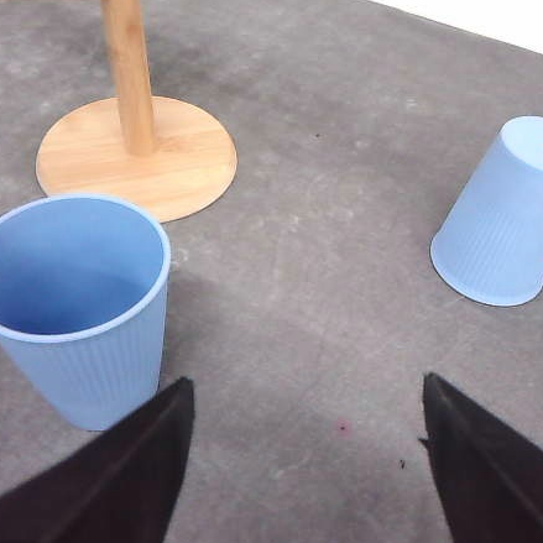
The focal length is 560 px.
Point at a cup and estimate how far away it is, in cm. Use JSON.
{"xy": [66, 275], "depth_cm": 29.0}
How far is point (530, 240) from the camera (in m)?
0.349
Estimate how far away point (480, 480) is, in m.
0.093
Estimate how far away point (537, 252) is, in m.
0.358
